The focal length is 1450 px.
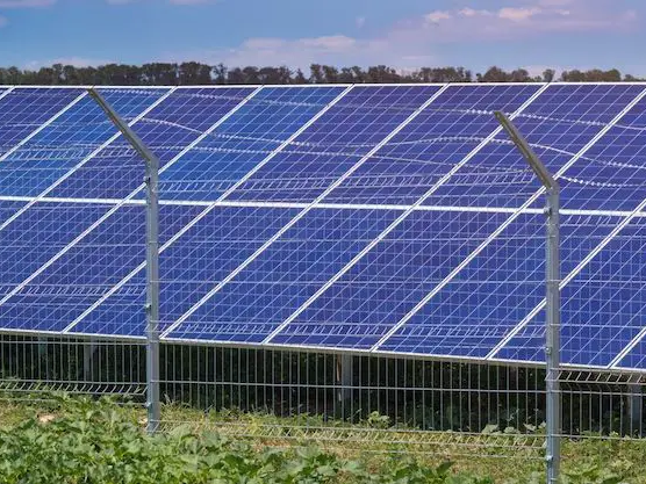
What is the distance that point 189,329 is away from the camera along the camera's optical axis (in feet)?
46.6

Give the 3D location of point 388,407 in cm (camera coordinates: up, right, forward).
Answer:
(-164, 65, 1428)

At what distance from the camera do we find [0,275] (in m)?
15.9

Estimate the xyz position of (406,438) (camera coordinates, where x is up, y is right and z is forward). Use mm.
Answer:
(-1680, 711, 12407)

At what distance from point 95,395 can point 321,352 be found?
3022 mm

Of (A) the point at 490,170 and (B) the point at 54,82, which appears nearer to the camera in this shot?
(A) the point at 490,170

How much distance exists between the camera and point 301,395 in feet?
47.6

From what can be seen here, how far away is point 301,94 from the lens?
18.1 meters

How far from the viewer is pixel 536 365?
12.7 m

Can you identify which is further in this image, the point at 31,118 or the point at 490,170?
the point at 31,118

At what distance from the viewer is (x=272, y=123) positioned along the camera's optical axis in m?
17.5

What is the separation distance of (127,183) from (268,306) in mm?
3100

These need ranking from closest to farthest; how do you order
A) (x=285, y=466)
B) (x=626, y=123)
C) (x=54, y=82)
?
1. (x=285, y=466)
2. (x=626, y=123)
3. (x=54, y=82)

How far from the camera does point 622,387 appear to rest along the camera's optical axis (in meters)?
13.1

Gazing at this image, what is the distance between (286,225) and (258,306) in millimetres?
1102

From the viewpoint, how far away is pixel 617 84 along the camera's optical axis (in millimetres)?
16840

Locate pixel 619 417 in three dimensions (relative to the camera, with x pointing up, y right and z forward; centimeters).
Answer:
(-161, 273, 1329)

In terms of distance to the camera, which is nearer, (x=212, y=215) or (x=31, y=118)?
(x=212, y=215)

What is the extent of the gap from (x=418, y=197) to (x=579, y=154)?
1867 mm

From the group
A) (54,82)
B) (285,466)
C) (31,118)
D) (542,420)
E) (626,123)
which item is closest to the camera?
(285,466)

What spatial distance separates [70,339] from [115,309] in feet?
3.33

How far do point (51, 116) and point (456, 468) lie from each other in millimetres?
9085

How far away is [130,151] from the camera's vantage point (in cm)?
1732
